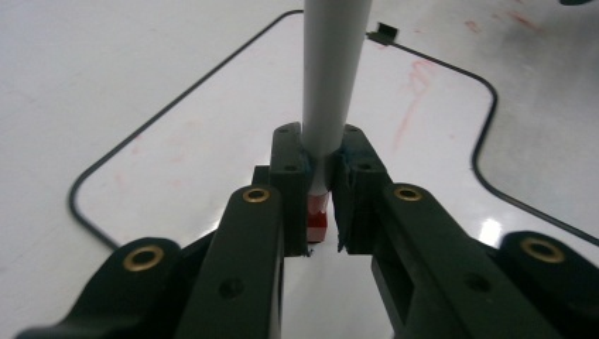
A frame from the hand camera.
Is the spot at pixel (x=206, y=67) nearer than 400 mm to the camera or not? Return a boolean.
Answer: True
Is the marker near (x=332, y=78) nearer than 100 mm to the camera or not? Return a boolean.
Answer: True
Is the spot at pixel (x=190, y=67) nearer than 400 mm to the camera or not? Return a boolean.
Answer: True
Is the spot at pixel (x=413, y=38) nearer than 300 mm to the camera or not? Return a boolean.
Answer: True
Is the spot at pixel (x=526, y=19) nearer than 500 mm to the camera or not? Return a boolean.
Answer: True
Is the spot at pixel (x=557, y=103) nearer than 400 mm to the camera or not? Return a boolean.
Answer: True
